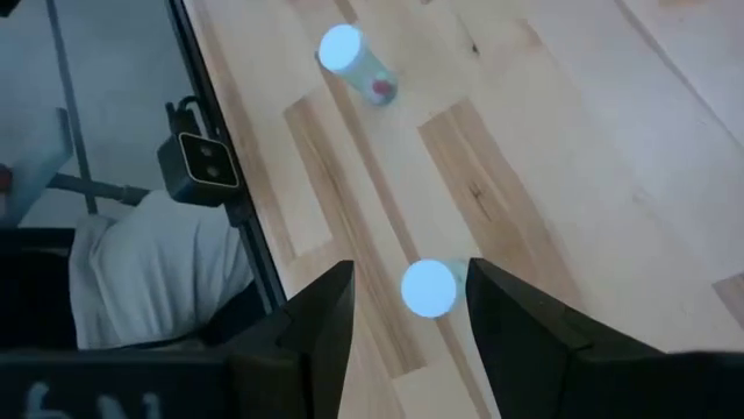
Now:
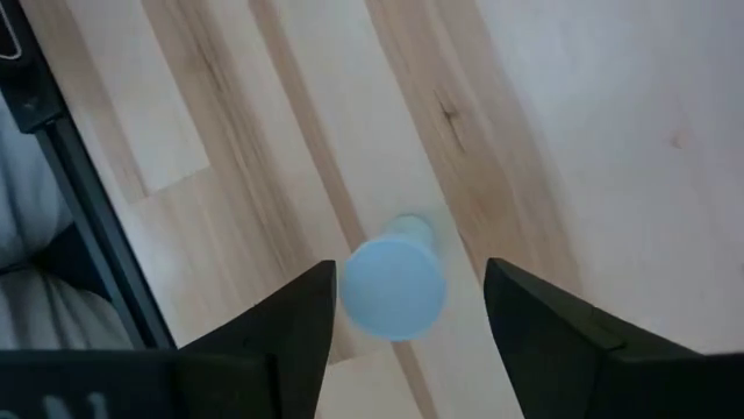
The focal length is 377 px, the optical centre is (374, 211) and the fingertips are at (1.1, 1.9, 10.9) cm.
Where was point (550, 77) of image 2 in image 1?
[540, 166]
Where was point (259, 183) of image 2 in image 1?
[361, 247]
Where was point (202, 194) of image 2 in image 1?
[327, 256]
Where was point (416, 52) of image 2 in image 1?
[453, 161]
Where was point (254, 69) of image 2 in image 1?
[357, 178]
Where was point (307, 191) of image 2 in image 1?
[390, 251]
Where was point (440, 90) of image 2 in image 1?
[470, 182]
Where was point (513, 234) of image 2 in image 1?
[527, 269]
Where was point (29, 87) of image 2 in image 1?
[237, 201]
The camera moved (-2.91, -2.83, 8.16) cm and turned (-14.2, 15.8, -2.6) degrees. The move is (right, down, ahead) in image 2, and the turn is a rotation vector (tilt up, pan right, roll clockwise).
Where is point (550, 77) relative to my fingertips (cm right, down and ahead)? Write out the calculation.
Same point in image 1: (540, 166)
Lens distortion: small
Corrected for the turn = (540, 166) rotated by (14.2, -15.8, 2.6) degrees = (436, 79)
Disparity in x = 436 - 550 = -114 px
Pixels from centre = 436 - 374 = 62 px
Depth = (focal length · move right - pixels from centre · move ahead) / disparity = (377 · (-2.91) - 62 · 8.16) / (-114) = (-1097.07 - 505.92) / (-114) = -1602.99 / (-114) = 14.1 cm
Right of the camera = (x - centre x) · depth / focal length = (550 - 374) · 14.1 / 377 = 6.6 cm
Down from the camera = (y - centre y) · depth / focal length = (77 - 211) · 14.1 / 377 = -5.0 cm
From the fingertips = (right, down, depth) - fingertips = (6.6, -5.0, 14.1) - (1.1, 1.9, 10.9) = (5.5, -6.9, 3.2) cm
Would the fingertips close on that exact spot? no
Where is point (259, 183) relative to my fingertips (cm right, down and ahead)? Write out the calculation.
Same point in image 1: (361, 247)
Lens distortion: small
Corrected for the turn = (361, 247) rotated by (14.2, -15.8, 2.6) degrees = (253, 149)
Disparity in y = 149 - 183 = -34 px
Pixels from centre = 149 - 211 = -62 px
Depth = (focal length · move down - pixels from centre · move ahead) / disparity = (377 · (-2.83) - (-62) · 8.16) / (-34) = (-1066.91 - (-505.92)) / (-34) = -560.99 / (-34) = 16.5 cm
Right of the camera = (x - centre x) · depth / focal length = (259 - 374) · 16.5 / 377 = -5.0 cm
Down from the camera = (y - centre y) · depth / focal length = (183 - 211) · 16.5 / 377 = -1.2 cm
From the fingertips = (right, down, depth) - fingertips = (-5.0, -1.2, 16.5) - (1.1, 1.9, 10.9) = (-6.1, -3.1, 5.6) cm
Would the fingertips close on that exact spot? no
